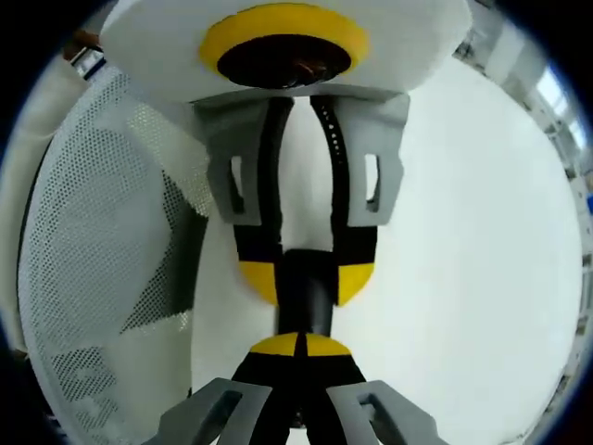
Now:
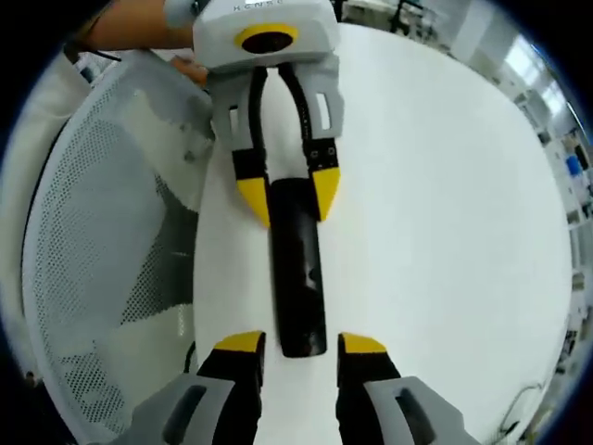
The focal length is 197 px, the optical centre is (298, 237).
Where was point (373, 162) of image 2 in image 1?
[411, 235]
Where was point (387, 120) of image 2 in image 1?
[433, 172]
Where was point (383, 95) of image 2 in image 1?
[430, 136]
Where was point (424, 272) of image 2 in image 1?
[433, 362]
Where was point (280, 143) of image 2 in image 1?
[301, 195]
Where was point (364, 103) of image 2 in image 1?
[409, 145]
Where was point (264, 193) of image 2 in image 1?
[272, 287]
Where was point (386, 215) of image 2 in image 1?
[411, 305]
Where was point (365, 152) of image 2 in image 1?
[403, 220]
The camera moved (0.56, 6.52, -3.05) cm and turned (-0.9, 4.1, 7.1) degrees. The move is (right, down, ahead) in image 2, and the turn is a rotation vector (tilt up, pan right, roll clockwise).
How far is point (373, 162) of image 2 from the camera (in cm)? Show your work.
Match in image 1: (411, 235)
Lens distortion: too large to triangulate
Depth by eye ≈ 19.0 cm
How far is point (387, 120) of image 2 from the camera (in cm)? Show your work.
Match in image 1: (433, 172)
Lens distortion: too large to triangulate
Depth by eye ≈ 20.4 cm
